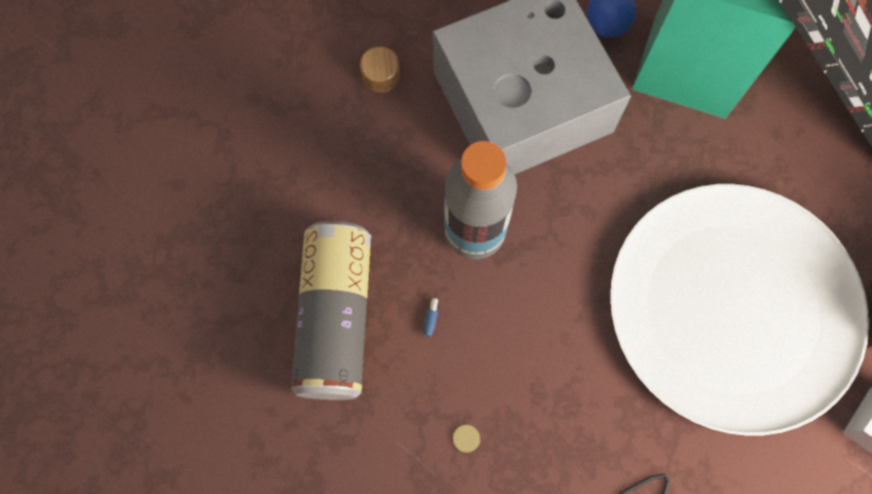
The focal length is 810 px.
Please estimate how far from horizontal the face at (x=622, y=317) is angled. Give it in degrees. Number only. 23
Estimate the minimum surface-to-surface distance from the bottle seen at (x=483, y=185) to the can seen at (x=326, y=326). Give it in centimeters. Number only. 6.1
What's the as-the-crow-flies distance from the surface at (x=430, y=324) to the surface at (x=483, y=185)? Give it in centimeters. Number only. 15.4
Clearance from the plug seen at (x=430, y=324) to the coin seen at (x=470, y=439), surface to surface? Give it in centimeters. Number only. 7.5
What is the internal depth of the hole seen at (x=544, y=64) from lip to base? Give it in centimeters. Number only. 1.3
